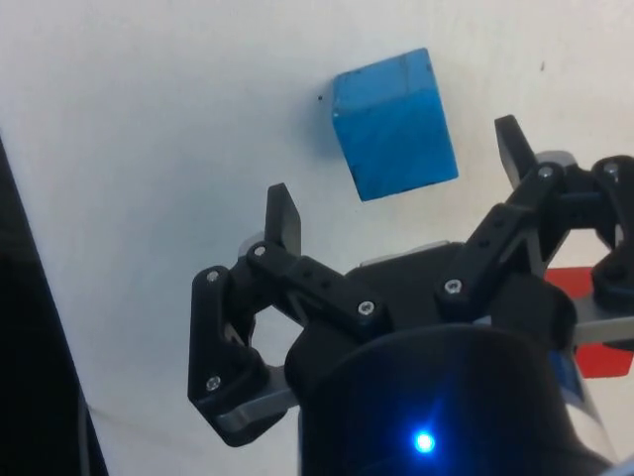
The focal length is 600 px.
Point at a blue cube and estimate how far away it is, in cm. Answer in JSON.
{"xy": [388, 116], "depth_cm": 27.2}
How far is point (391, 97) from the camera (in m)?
0.269
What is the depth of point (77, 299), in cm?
42.1
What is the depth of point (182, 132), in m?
0.338
